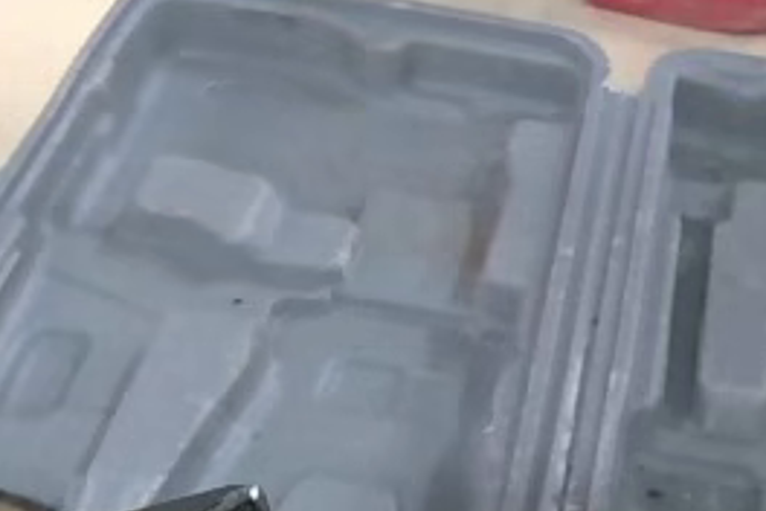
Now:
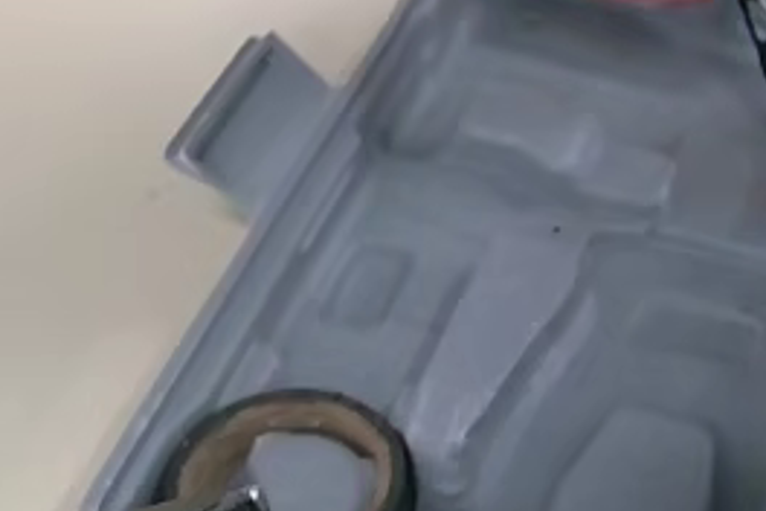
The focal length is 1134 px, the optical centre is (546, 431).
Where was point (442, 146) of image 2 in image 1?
[119, 222]
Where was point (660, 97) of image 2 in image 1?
[345, 158]
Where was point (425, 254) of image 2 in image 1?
[99, 335]
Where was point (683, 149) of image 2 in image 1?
[368, 210]
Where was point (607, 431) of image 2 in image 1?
[289, 502]
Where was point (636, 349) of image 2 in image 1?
[319, 416]
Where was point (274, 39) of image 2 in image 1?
out of view
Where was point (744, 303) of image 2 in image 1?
[427, 361]
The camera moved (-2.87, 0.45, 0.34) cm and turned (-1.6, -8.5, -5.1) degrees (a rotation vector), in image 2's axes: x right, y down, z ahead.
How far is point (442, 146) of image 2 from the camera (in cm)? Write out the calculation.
Same point in image 1: (119, 222)
Lens distortion: small
Corrected for the turn = (119, 222) rotated by (1.6, 8.5, 5.1) degrees = (321, 170)
Disparity in x = 321 - 442 = -121 px
Pixels from centre = 321 - 546 = -225 px
Depth = (focal length · move right - pixels from centre · move ahead) / disparity = (1134 · (-2.87) - (-225) · 0.34) / (-121) = (-3254.58 - (-76.5)) / (-121) = -3178.08 / (-121) = 26.3 cm
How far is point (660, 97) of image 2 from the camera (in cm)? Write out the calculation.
Same point in image 1: (345, 158)
Lens distortion: small
Corrected for the turn = (345, 158) rotated by (1.6, 8.5, 5.1) degrees = (540, 119)
Disparity in x = 540 - 660 = -120 px
Pixels from centre = 540 - 546 = -6 px
Depth = (focal length · move right - pixels from centre · move ahead) / disparity = (1134 · (-2.87) - (-6) · 0.34) / (-120) = (-3254.58 - (-2.04)) / (-120) = -3252.54 / (-120) = 27.1 cm
